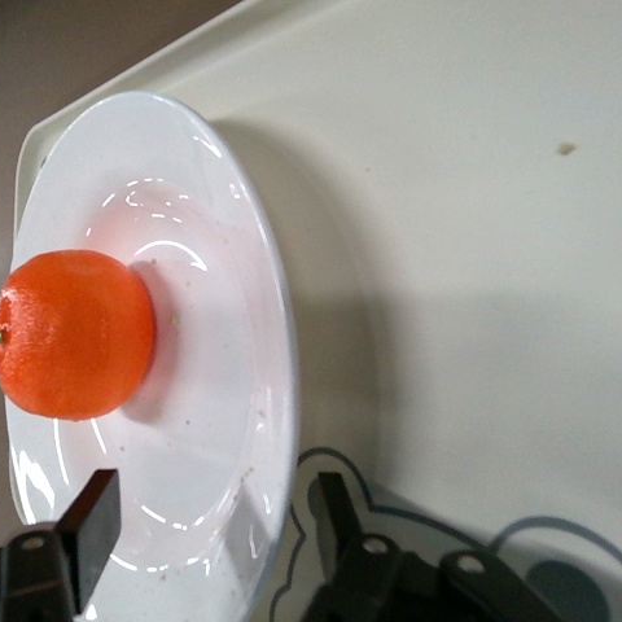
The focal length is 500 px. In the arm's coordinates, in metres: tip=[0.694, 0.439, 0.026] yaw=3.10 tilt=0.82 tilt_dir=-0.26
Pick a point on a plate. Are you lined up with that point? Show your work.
Plate: at (231, 388)
Spot straight below the gripper: (241, 489)
Error right in the image ≈ -0.009 m
Error up in the image ≈ 0.034 m
Image right, in the arm's axes = (cos(yaw), sin(yaw)) = (cos(3.10), sin(3.10)) = (-0.999, 0.042)
Image up, in the arm's axes = (-sin(yaw), cos(yaw)) = (-0.042, -0.999)
Move = error right × image right + error up × image up = -0.009 × (-0.999, 0.042) + 0.034 × (-0.042, -0.999) = (0.008, -0.034) m
Target = tip + move = (0.694, 0.439) + (0.008, -0.034) = (0.702, 0.405) m
Length of the move = √(0.008² + (-0.034)²) = 0.035 m
Lined up (within 0.02 m)? 0.035 ≥ 0.02, so no
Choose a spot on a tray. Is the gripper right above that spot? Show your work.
Tray: at (458, 248)
Spot straight below the gripper: (241, 489)
Error right in the image ≈ 0.074 m
Error up in the image ≈ 0.074 m
Image right, in the arm's axes = (cos(yaw), sin(yaw)) = (cos(3.10), sin(3.10)) = (-0.999, 0.042)
Image up, in the arm's axes = (-sin(yaw), cos(yaw)) = (-0.042, -0.999)
Move = error right × image right + error up × image up = 0.074 × (-0.999, 0.042) + 0.074 × (-0.042, -0.999) = (-0.077, -0.071) m
Target = tip + move = (0.694, 0.439) + (-0.077, -0.071) = (0.617, 0.368) m
Length of the move = √((-0.077)² + (-0.071)²) = 0.105 m
Lined up (within 0.02 m)? 0.105 ≥ 0.02, so no
